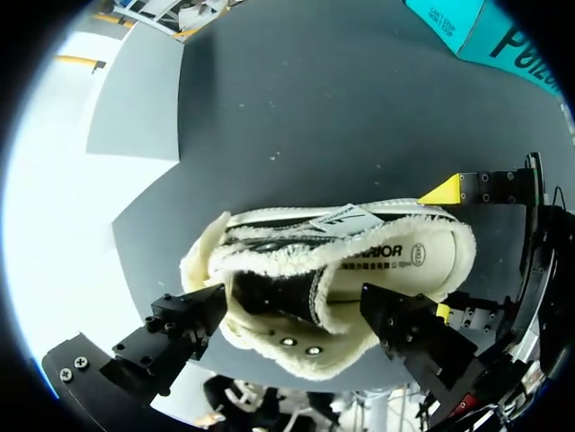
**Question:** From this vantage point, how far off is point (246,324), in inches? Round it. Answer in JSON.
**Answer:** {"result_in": 4}

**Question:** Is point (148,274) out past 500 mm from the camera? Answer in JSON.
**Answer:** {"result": false}

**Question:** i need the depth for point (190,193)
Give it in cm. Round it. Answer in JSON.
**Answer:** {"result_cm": 22}

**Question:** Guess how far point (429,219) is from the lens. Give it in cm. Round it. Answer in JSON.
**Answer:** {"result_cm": 10}

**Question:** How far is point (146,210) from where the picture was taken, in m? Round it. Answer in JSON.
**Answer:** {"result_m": 0.27}

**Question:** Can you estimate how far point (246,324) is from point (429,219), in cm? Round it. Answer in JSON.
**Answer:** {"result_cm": 14}

